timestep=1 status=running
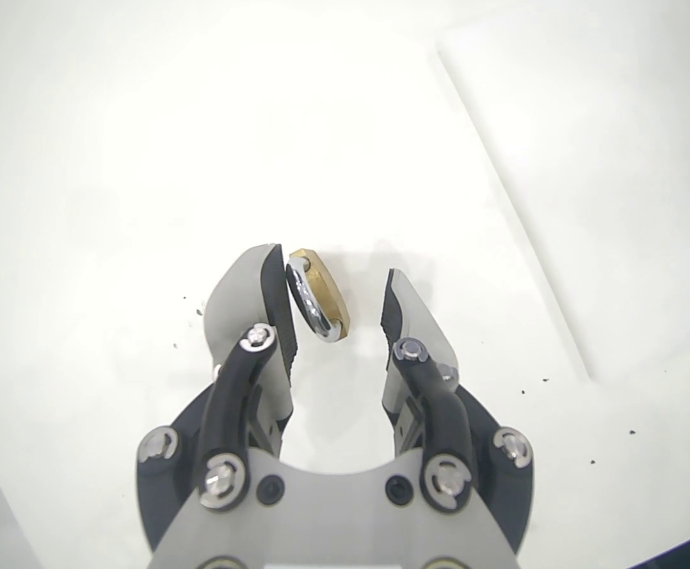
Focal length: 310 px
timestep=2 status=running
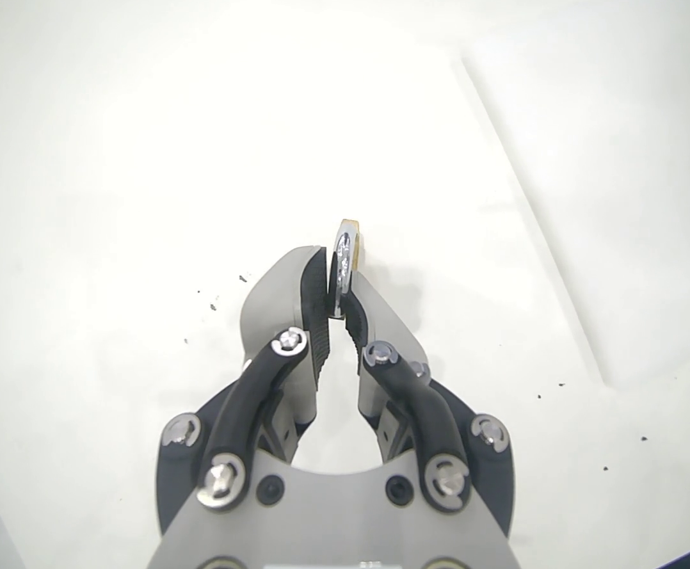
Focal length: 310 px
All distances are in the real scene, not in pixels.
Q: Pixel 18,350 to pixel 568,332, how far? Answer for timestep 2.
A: 33.7 centimeters.
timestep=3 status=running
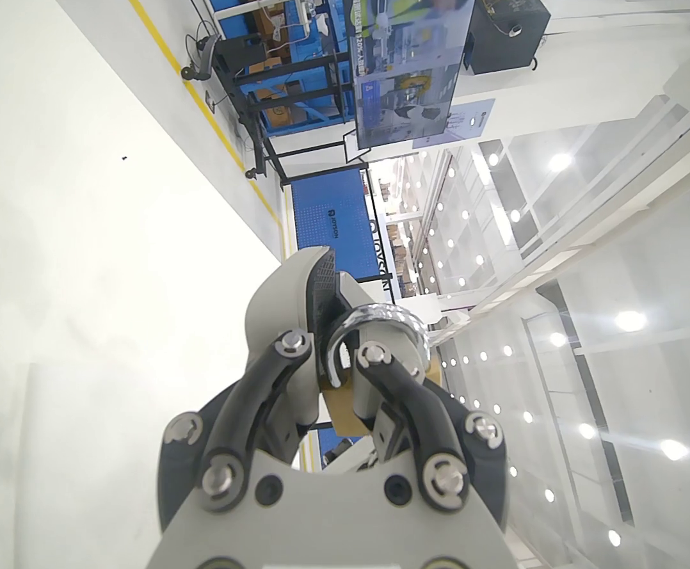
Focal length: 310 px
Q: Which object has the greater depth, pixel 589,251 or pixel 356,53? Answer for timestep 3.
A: Pixel 589,251.
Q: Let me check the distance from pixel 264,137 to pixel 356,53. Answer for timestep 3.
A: 120.2 centimeters.
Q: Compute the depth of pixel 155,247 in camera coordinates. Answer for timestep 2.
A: 17.5 centimeters.
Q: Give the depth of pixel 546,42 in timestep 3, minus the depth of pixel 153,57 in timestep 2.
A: 279.9 centimeters.
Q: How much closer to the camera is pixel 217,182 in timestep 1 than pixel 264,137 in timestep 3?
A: 263.2 centimeters.
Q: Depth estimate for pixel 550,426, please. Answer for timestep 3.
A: 737.4 centimeters.
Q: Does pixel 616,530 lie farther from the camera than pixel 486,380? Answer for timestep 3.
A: No.
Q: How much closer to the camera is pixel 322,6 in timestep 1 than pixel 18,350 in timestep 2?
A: 2.6 centimeters.
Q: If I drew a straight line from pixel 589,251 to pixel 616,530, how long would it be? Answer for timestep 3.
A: 605.7 centimeters.
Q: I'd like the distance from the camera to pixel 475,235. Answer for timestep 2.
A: 16.6 centimeters.
